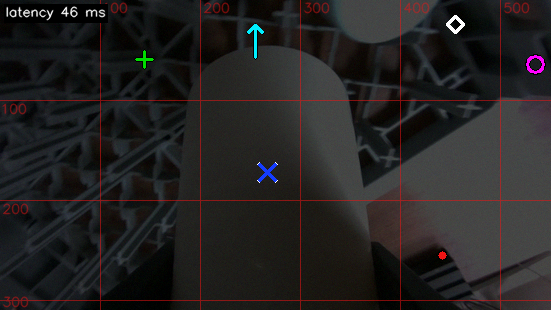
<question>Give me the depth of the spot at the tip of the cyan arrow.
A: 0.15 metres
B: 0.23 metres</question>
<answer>B</answer>
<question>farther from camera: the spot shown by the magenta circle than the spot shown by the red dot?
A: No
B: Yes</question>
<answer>A</answer>
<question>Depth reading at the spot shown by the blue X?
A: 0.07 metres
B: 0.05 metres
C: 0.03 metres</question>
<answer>A</answer>
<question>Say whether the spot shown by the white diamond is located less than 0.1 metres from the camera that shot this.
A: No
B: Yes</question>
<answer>A</answer>
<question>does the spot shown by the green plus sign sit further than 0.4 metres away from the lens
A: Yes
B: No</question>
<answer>B</answer>
